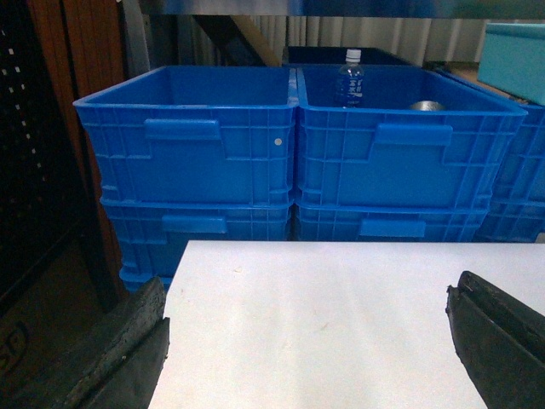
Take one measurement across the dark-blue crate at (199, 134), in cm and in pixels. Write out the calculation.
Actual span ≈ 28.9 cm
Edges: (89, 133), (293, 136)
Span in the image = √((293 - 89)² + (136 - 133)²) = 204 px
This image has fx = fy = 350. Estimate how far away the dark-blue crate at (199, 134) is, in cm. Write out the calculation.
Depth = focal length · actual span / span in the image = 350 · 28.9 / 204 = 49.6 cm
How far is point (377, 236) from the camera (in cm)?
57.2
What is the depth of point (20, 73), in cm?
72.5
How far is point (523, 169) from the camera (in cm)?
54.7
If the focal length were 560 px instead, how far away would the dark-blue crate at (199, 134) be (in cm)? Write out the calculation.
Depth = focal length · actual span / span in the image = 560 · 28.9 / 204 = 79.3 cm
